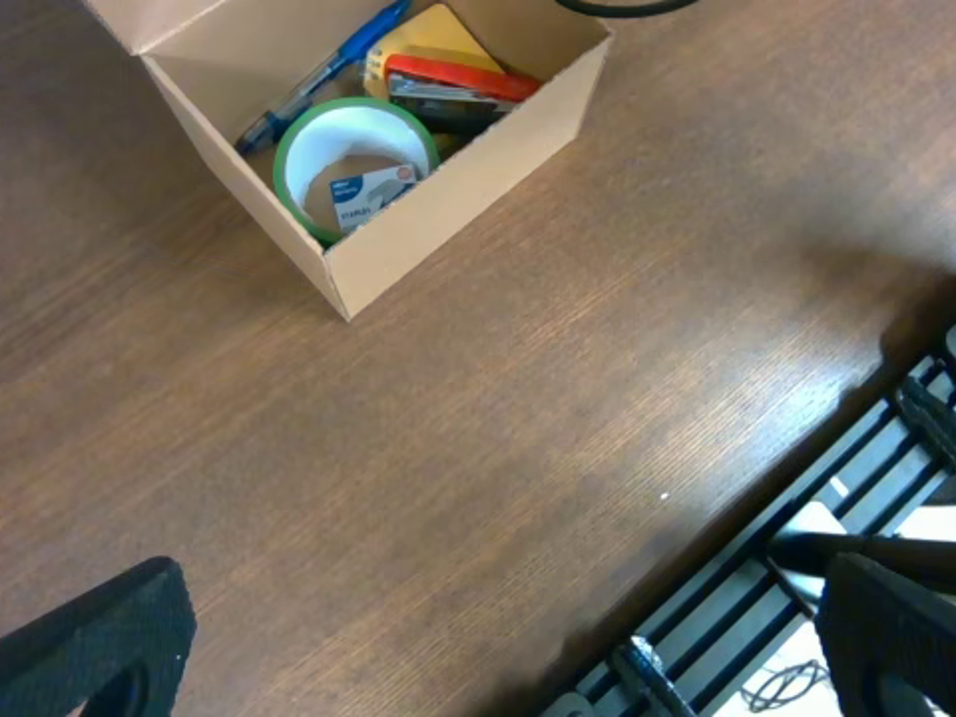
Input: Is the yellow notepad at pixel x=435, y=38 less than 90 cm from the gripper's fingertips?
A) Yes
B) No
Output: A) Yes
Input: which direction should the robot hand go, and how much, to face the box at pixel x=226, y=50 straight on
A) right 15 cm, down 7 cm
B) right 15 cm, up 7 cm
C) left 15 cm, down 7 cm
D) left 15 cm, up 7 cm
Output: D) left 15 cm, up 7 cm
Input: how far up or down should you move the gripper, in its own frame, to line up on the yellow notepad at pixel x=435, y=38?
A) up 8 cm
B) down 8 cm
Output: A) up 8 cm
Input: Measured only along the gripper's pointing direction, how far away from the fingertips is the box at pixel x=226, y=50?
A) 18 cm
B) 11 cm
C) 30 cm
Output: C) 30 cm
